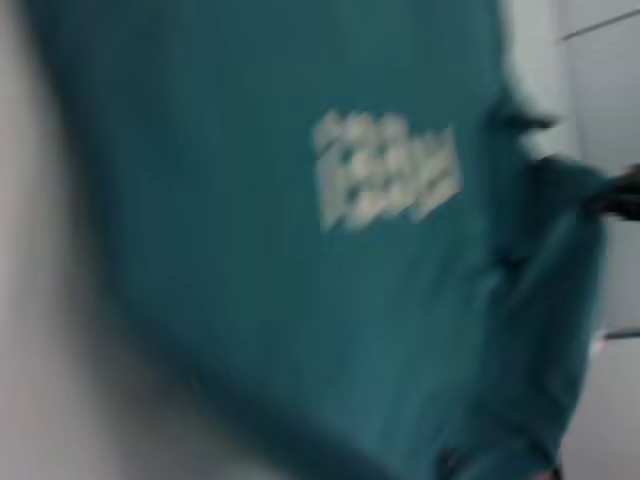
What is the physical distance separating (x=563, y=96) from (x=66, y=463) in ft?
2.474

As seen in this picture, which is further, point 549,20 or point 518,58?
point 549,20

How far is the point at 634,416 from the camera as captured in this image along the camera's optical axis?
854 millimetres

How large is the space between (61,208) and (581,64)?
79.9 centimetres

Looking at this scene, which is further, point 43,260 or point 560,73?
point 560,73

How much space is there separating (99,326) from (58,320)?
1.3 cm

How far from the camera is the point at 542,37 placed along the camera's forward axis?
712mm

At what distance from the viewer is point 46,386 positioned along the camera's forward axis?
6.49 inches

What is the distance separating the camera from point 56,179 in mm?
178

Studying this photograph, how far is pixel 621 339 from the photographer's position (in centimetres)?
84.8

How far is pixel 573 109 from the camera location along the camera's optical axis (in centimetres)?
81.7

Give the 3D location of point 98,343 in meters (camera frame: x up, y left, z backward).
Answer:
(-0.029, 0.063, -0.180)

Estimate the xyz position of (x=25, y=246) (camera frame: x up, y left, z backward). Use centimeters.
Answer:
(-0.1, 7.8, -16.7)

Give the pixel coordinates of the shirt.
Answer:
(301,251)

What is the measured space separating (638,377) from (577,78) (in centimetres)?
41.5

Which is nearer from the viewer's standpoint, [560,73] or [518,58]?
[518,58]

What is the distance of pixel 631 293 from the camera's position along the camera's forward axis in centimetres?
85.7

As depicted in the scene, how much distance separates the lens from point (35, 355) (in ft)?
0.538
